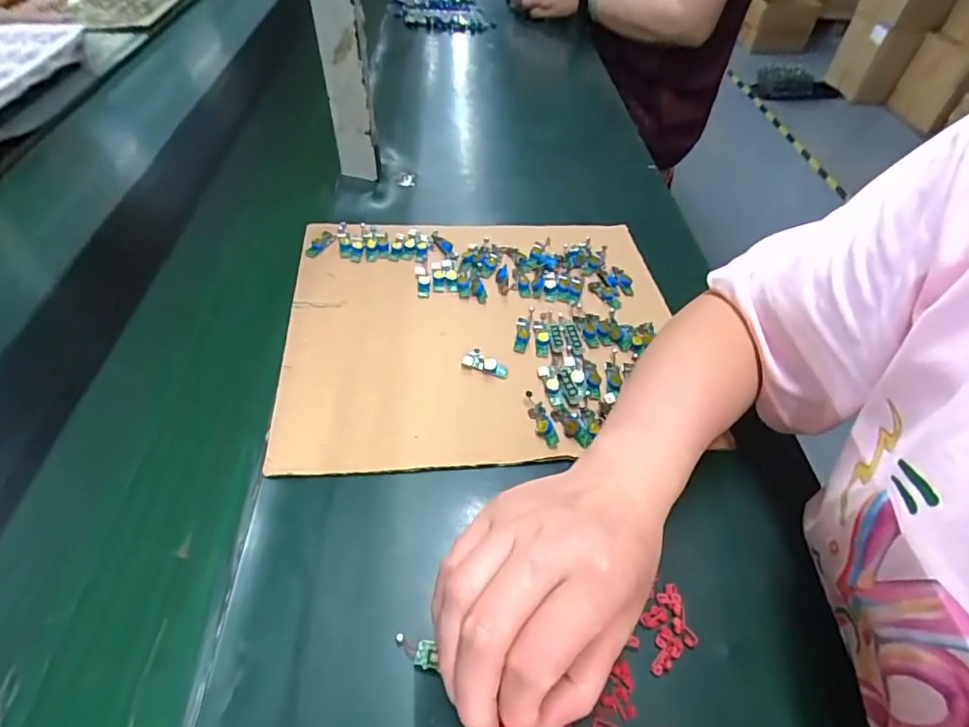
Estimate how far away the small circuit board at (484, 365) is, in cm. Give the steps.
Edge pixels: (462, 358), (508, 372)
True size ≈ 4.0 cm
Size in the image = sqrt((508 - 462)^2 + (372 - 358)^2) = 48 px
Focal length ≈ 510 px
Distance = focal length * true size / size in the image = 510 * 4.0 / 48 = 42.5 cm
